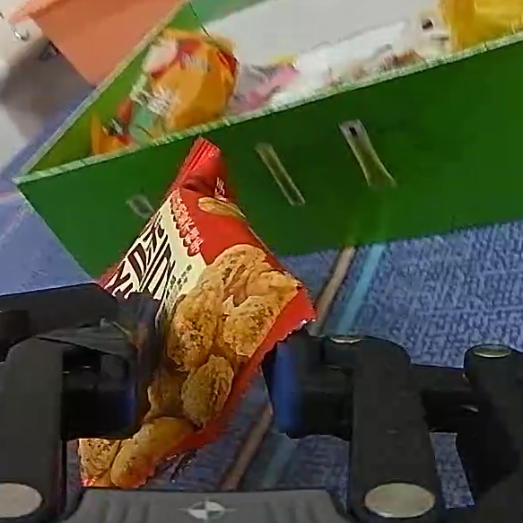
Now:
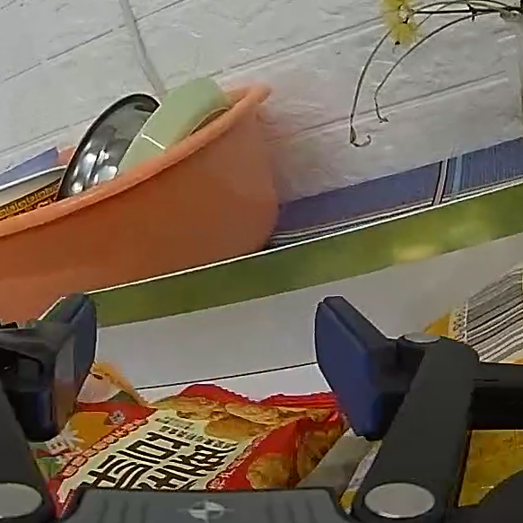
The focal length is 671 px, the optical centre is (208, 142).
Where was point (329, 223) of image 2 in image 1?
out of view
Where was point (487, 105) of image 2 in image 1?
out of view
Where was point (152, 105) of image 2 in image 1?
out of view
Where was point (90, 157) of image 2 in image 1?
out of view
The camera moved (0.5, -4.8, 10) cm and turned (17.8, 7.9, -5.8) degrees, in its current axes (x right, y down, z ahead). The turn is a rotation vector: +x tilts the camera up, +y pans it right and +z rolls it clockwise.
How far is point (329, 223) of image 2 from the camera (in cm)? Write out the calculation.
Match in image 1: out of view, so can't triangulate
Depth by eye: about 52.3 cm
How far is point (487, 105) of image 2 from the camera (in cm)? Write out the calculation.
Match in image 1: out of view, so can't triangulate
Depth by eye: about 52.2 cm
